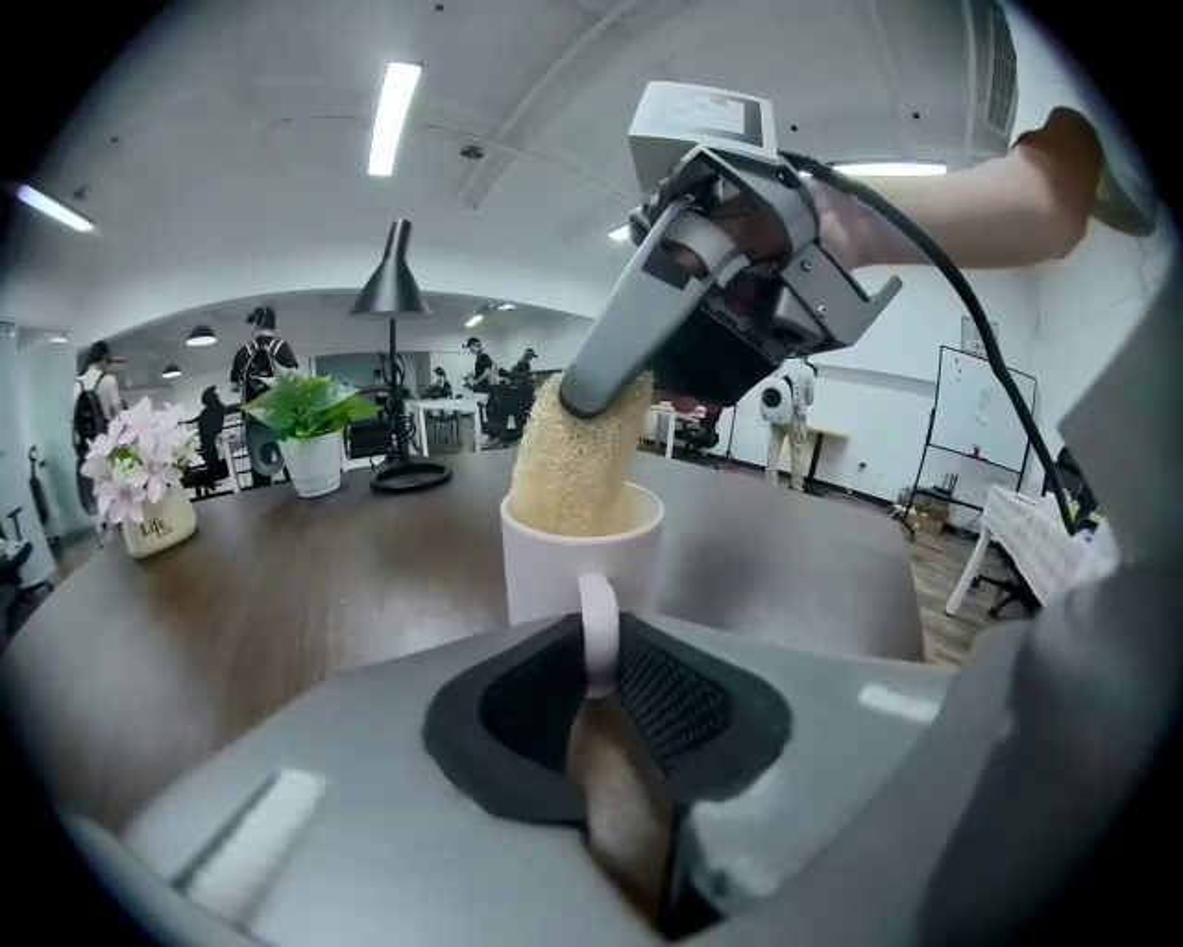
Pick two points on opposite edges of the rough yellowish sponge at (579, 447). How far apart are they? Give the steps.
Actual span ≈ 5.4 cm
Endpoints: (525, 429), (628, 464)
Apparent span = √((628 - 525)² + (464 - 429)²) = 109 px
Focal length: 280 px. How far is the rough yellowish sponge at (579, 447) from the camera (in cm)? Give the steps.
Distance from the camera = focal length × actual span / apparent span = 280 × 5.4 / 109 = 13.9 cm
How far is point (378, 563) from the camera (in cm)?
21.5
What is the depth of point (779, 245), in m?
0.092
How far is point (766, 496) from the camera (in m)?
0.430
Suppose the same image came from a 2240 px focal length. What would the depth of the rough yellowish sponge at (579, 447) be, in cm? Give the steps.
Distance from the camera = focal length × actual span / apparent span = 2240 × 5.4 / 109 = 111.0 cm
